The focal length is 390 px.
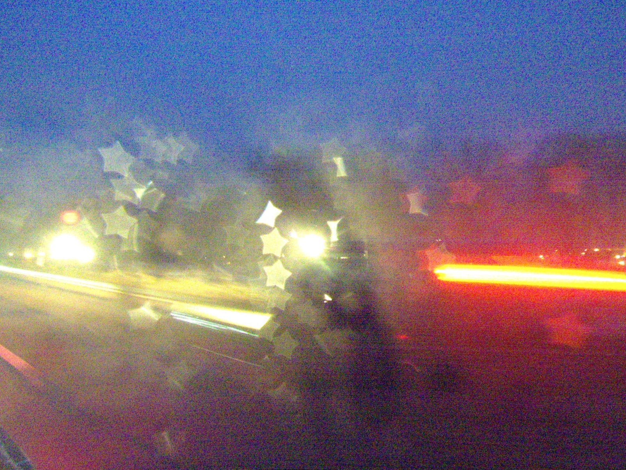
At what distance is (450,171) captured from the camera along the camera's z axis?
5357 centimetres

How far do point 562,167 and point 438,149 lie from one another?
15.5 meters

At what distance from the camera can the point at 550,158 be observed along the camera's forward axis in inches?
2224

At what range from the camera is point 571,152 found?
4638cm

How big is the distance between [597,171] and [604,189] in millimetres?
2639

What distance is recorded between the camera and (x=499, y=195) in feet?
186

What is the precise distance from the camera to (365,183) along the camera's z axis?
207ft

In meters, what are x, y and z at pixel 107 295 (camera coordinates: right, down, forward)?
(-5.65, 1.60, 10.54)

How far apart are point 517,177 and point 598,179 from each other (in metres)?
10.9

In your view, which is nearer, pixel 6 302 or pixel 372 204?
pixel 6 302

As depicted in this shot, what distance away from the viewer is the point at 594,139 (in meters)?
49.1

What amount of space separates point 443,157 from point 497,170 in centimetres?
744

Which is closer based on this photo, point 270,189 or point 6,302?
point 6,302

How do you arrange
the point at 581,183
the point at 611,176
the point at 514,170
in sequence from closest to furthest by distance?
the point at 581,183, the point at 611,176, the point at 514,170

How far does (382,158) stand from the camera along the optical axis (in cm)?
6442

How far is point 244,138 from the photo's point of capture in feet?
7.91

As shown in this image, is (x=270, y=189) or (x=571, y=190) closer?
(x=571, y=190)

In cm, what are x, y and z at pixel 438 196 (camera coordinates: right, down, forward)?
(1848, -549, 5811)

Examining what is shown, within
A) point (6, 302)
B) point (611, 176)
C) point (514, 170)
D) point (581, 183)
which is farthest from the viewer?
point (514, 170)

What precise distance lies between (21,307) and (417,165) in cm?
5585

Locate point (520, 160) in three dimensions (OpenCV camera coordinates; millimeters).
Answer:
(29226, -10170, 56038)

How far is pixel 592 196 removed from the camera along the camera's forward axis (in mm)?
43614

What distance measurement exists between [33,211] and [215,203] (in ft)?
199
